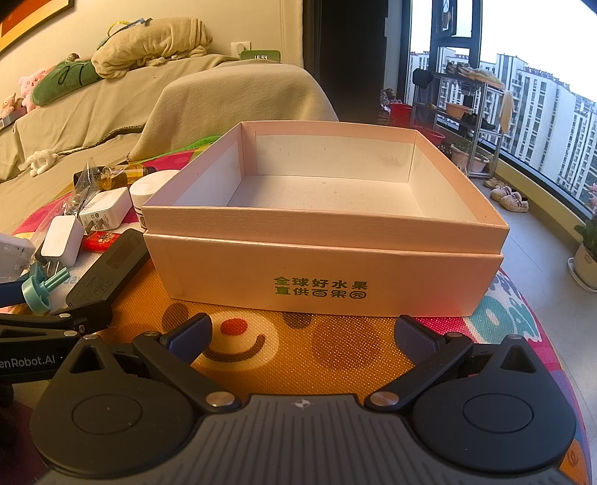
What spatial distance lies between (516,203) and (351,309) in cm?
184.4

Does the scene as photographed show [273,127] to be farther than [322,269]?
Yes

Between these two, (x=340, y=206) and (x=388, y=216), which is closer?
(x=388, y=216)

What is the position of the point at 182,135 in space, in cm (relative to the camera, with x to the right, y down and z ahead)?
(-20.1, -19.5, 40.2)

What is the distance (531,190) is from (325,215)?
83.16 inches

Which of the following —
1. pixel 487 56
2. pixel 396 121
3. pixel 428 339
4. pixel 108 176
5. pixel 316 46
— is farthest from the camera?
pixel 396 121

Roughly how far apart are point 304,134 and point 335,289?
0.195 meters

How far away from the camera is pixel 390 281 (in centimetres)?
13.8

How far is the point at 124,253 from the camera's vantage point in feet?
0.581

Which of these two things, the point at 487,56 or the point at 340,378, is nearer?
the point at 340,378

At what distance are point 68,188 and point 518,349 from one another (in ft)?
1.818

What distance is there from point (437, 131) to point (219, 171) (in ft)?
8.950

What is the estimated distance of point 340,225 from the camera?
122 mm

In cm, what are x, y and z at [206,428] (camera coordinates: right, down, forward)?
(-1.9, 3.5, 4.5)

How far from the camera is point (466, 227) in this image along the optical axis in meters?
0.117

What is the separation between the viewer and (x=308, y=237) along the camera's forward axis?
0.127 meters

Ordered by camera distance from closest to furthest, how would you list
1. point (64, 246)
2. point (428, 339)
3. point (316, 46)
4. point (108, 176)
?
1. point (428, 339)
2. point (64, 246)
3. point (108, 176)
4. point (316, 46)

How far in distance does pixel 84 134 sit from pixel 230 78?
0.892 m

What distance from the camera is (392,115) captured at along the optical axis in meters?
2.495

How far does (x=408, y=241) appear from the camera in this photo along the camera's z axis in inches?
4.88

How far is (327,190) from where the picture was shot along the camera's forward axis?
280mm

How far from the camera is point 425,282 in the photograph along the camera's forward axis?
13.8cm

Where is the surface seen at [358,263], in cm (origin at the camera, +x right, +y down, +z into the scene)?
(2.7, 0.5, 13.2)
